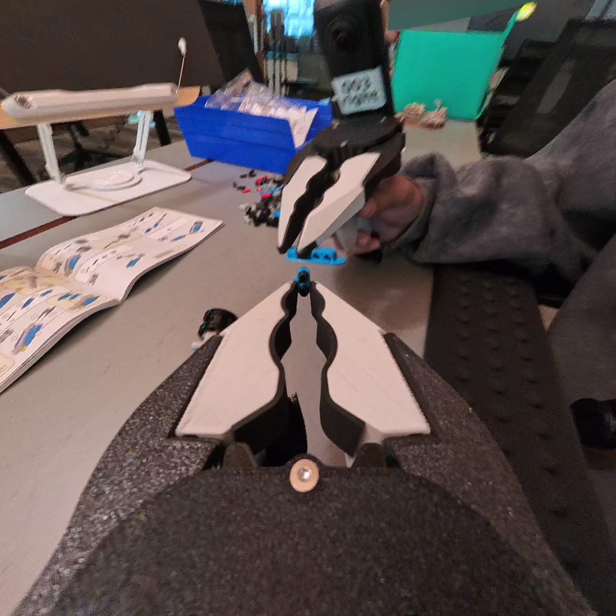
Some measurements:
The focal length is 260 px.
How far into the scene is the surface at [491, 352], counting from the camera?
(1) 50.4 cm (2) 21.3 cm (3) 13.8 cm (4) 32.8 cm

(2) 21.3 cm

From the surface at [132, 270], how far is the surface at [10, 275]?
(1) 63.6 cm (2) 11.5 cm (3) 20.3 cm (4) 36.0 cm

(2) 11.5 cm

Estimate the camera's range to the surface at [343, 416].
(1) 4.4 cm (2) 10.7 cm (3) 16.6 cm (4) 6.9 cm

(4) 6.9 cm

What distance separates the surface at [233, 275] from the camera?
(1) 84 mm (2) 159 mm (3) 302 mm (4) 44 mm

(3) 302 mm

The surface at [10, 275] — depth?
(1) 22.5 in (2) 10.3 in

(2) 10.3 in

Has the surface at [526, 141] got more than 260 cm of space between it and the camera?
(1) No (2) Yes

(1) No

